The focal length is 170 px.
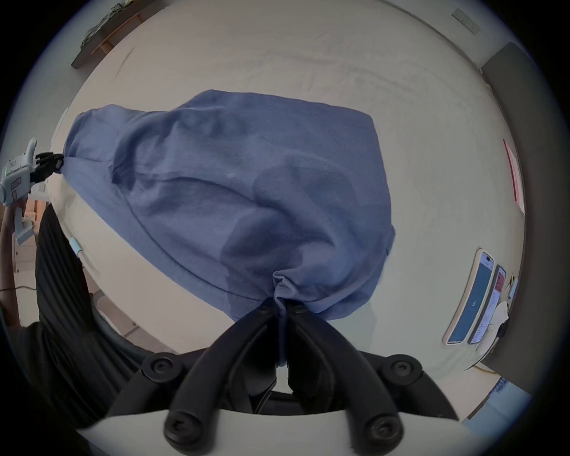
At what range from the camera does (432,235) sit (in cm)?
13.8

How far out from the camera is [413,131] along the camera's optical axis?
137mm

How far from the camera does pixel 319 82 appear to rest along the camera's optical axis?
13.9 centimetres

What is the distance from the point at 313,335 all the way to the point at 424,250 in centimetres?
15.7

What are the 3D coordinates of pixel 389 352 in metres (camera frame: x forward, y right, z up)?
(0.144, 0.129, -0.155)

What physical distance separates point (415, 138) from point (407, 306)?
192 mm

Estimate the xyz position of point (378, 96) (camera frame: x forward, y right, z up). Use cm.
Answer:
(13.7, 10.9, 15.5)

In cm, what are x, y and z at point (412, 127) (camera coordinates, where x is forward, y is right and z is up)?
(13.7, 15.1, 11.9)

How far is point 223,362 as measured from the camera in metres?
0.05

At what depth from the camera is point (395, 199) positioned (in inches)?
5.60

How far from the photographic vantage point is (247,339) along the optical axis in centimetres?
6.4

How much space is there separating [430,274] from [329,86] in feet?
0.78

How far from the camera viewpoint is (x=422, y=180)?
13.8 centimetres

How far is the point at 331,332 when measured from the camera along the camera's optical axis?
6.8 centimetres

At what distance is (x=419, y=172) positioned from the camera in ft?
0.46
